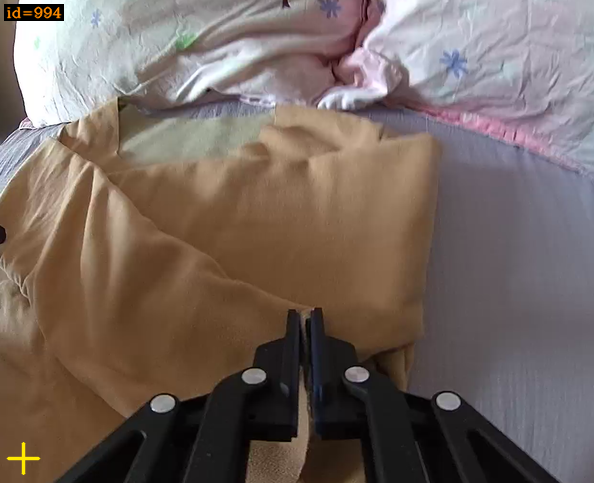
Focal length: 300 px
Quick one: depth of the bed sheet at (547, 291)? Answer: 131 mm.
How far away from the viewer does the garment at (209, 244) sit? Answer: 155 mm.
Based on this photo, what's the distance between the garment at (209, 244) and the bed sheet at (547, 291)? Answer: 205 mm.
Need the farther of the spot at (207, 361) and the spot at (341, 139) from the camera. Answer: The spot at (341, 139).
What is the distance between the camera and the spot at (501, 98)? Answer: 174 mm.
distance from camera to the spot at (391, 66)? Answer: 197 mm.
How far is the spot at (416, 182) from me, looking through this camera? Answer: 151 mm.
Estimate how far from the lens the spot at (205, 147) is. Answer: 217 mm.
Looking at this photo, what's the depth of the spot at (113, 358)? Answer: 117 mm.
